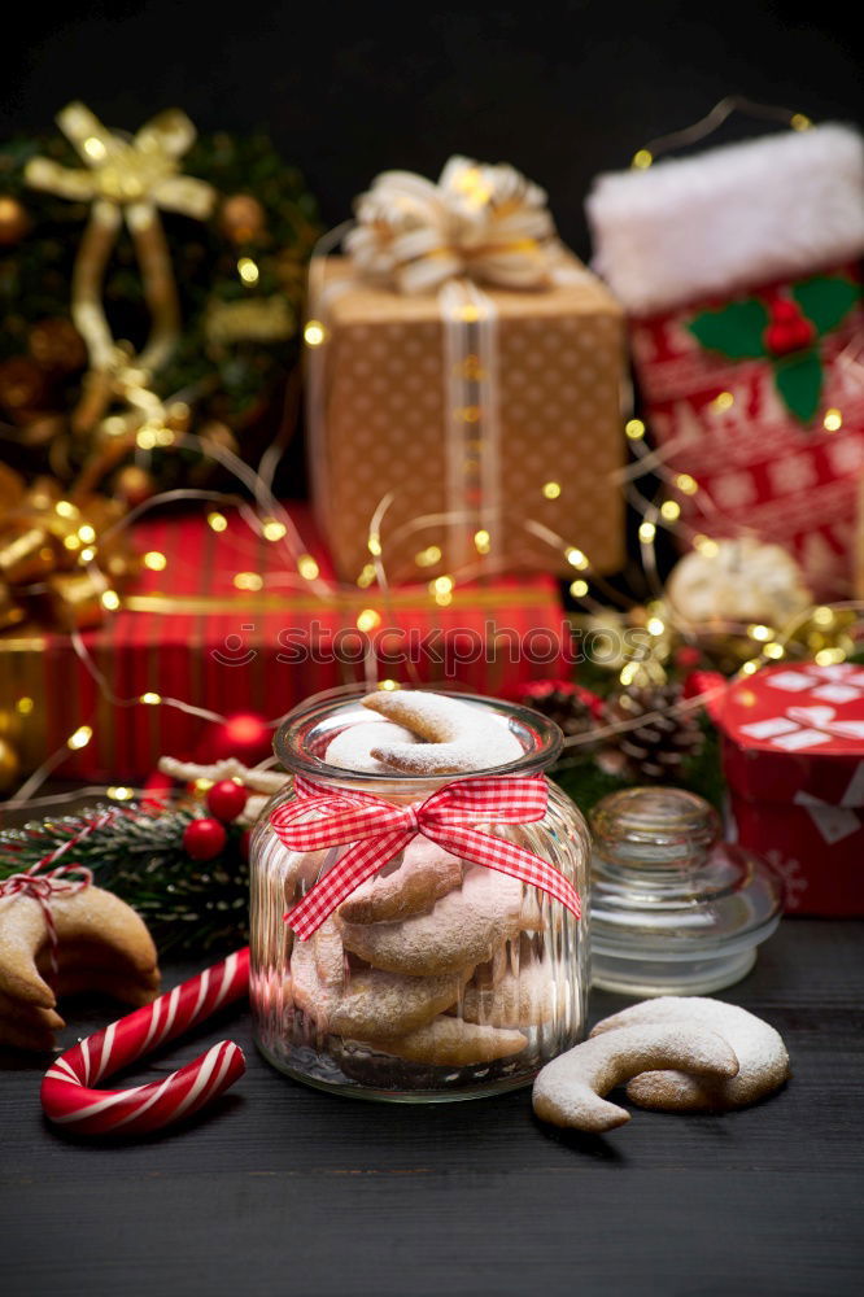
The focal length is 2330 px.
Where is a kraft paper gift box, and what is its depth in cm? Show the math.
Location: (466, 420)
Edges: (310, 358), (618, 483)
Span in pixels = √((618 − 310)² + (483 − 358)²) = 332 px
Physical span ≈ 14.9 cm
Distance from the camera = focal length × physical span ÷ span in pixels = 2330 × 14.9 ÷ 332 = 104.6 cm
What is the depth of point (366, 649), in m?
0.990
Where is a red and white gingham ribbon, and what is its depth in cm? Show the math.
Location: (405, 825)
Edges: (286, 843), (545, 812)
Span in pixels = √((545 − 286)² + (843 − 812)²) = 261 px
Physical span ≈ 8.2 cm
Distance from the camera = focal length × physical span ÷ span in pixels = 2330 × 8.2 ÷ 261 = 73.2 cm
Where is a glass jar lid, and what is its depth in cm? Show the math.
Location: (672, 894)
Edges: (628, 790), (711, 987)
Span in pixels = √((711 − 628)² + (987 − 790)²) = 214 px
Physical span ≈ 7.5 cm
Distance from the camera = focal length × physical span ÷ span in pixels = 2330 × 7.5 ÷ 214 = 81.7 cm
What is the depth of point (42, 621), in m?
0.993
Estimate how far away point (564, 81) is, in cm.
116.7
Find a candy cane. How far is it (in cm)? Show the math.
Location: (138, 1043)
Edges: (57, 1123), (247, 988)
Span in pixels = √((247 − 57)² + (1123 − 988)²) = 233 px
Physical span ≈ 7.4 cm
Distance from the camera = focal length × physical span ÷ span in pixels = 2330 × 7.4 ÷ 233 = 74.0 cm
